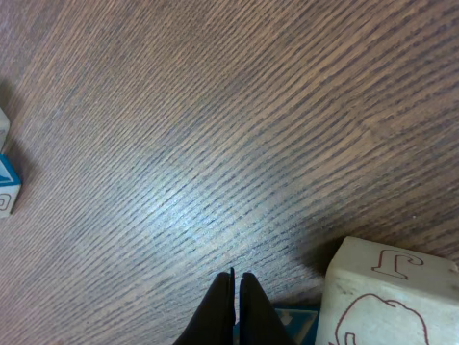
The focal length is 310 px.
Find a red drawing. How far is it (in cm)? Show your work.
Pixel: (369, 308)
Opposite edges: (340, 319), (423, 319)
Apparent size = 423 − 340 = 83 px
Physical size ≈ 1.8 cm
Distance from the camera = focal length × physical size / apparent size = 310 × 1.8 / 83 = 6.7 cm
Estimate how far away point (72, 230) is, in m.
0.17
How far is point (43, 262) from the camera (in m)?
0.19
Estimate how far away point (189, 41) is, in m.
0.12
